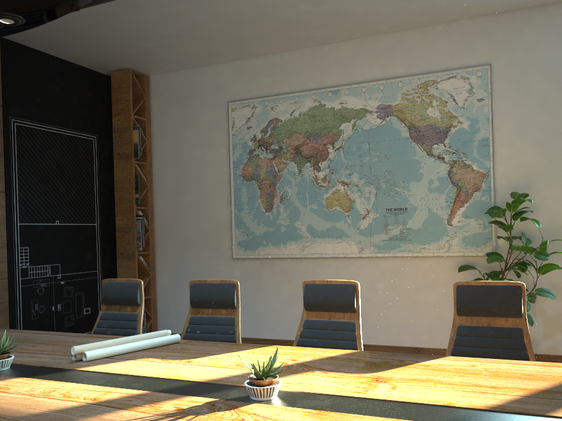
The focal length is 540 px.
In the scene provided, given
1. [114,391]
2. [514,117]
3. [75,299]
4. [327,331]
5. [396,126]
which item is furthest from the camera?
[75,299]

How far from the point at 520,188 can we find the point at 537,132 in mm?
604

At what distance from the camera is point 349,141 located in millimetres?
6519

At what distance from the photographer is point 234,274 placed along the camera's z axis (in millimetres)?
7132

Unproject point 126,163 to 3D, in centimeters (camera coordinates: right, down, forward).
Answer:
(-206, -62, 734)

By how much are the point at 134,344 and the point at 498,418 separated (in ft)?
6.49

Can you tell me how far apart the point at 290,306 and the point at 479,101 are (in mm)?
3246

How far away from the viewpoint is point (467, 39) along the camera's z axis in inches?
237

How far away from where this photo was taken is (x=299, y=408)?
1948 mm

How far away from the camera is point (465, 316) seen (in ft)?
10.5

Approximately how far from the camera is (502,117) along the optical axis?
5846 mm

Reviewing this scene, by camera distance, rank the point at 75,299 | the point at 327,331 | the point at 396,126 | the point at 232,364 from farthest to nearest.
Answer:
the point at 75,299
the point at 396,126
the point at 327,331
the point at 232,364

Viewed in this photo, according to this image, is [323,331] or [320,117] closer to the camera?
[323,331]

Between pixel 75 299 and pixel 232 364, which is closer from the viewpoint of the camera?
pixel 232 364

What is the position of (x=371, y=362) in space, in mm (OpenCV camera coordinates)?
(438, 737, 2598)

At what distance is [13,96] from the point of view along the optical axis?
6244 mm

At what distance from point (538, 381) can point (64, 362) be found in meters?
2.28

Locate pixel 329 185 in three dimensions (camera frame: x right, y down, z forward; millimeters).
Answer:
(584, -303, 6608)

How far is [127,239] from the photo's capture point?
7.30 metres

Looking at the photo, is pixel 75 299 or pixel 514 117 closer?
pixel 514 117

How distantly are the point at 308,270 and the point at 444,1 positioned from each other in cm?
332

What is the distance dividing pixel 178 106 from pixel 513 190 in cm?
444

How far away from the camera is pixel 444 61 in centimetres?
611
